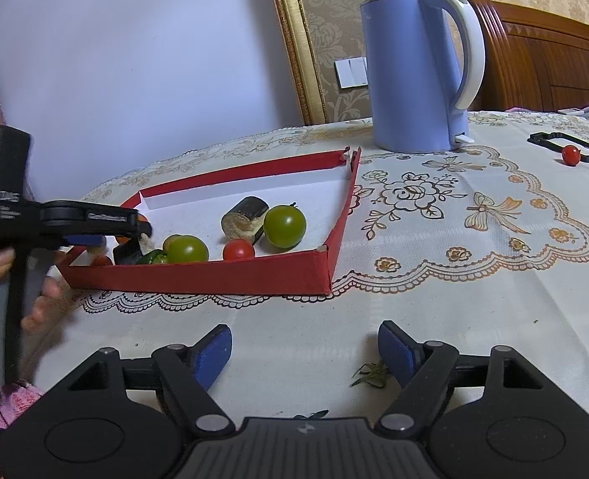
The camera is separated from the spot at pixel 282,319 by 18.8 cm.
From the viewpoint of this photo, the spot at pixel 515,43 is 69.4 cm away.
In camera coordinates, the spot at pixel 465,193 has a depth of 26.6 cm.
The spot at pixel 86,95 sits 88.5 cm from the camera.
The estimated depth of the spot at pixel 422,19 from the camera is 29.9 cm.
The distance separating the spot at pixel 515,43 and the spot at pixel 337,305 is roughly 111.0 cm.
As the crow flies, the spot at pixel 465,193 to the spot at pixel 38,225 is 35.9 cm.
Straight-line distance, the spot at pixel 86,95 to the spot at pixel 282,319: 118.7 cm.
